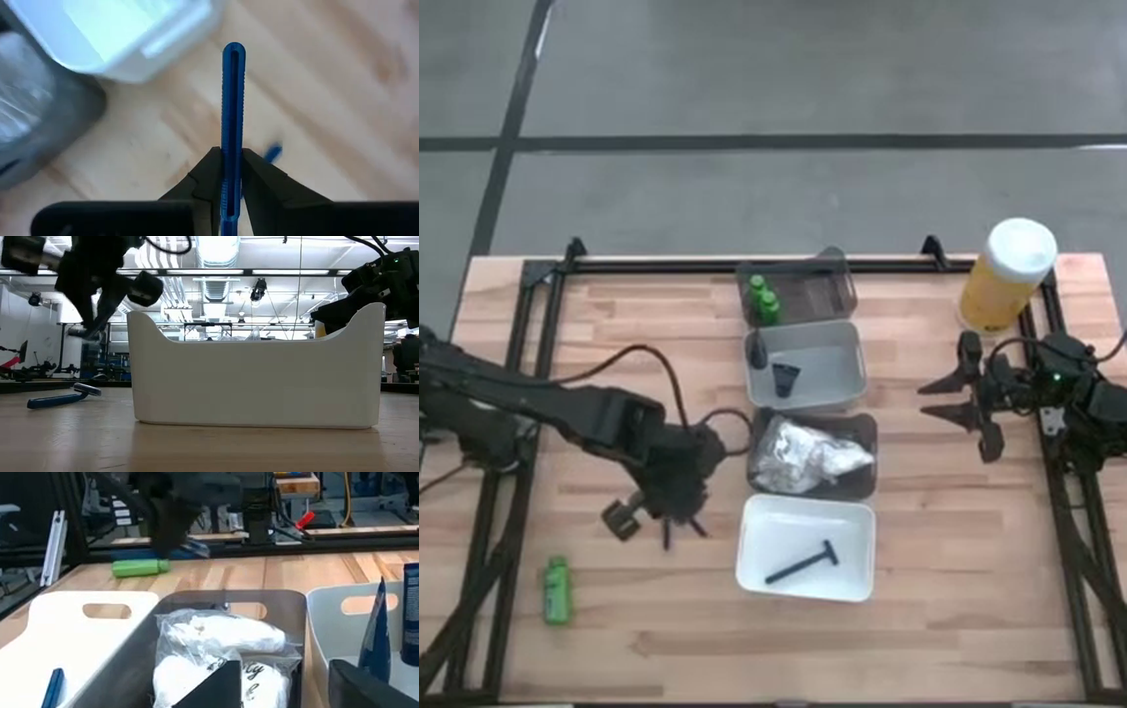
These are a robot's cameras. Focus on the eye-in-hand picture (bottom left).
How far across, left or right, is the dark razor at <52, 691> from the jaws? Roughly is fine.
left by 8 in
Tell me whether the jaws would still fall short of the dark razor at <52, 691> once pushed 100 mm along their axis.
yes
